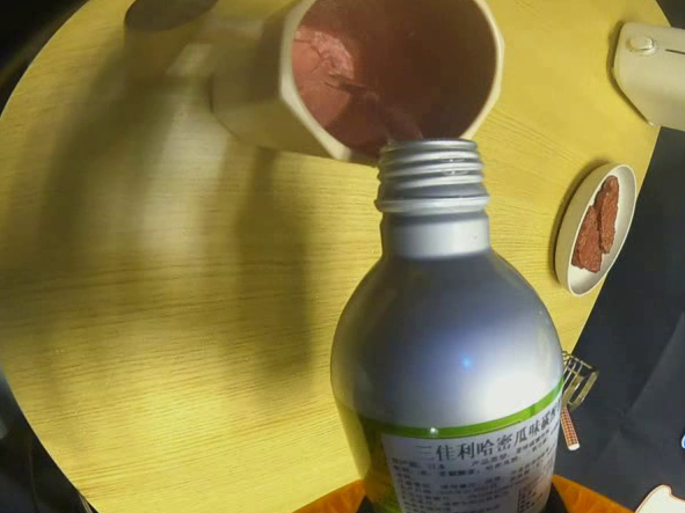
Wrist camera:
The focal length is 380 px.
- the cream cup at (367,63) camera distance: 19 cm
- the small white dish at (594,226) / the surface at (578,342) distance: 44 cm
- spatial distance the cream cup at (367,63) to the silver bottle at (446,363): 19 cm
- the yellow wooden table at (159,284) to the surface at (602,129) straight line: 49 cm
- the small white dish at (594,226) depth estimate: 40 cm
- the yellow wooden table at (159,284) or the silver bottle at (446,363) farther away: The yellow wooden table
